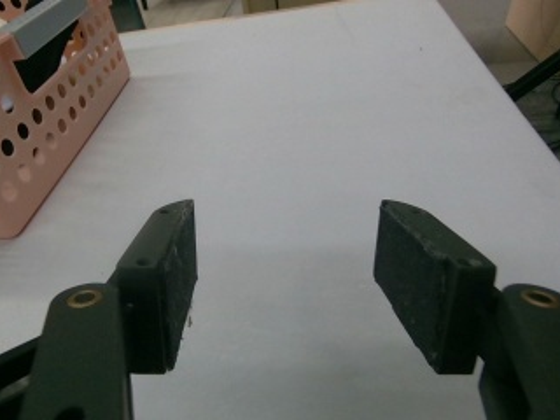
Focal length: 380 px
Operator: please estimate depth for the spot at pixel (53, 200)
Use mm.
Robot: 210 mm.
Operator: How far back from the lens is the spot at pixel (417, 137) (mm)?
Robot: 204 mm.
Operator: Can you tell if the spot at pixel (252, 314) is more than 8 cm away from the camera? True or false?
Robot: True.
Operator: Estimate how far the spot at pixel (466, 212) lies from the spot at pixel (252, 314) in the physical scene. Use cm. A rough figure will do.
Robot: 10 cm.
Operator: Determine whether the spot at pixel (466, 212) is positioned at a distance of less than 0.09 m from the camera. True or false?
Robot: False.
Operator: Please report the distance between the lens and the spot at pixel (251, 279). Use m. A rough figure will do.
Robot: 0.15 m.
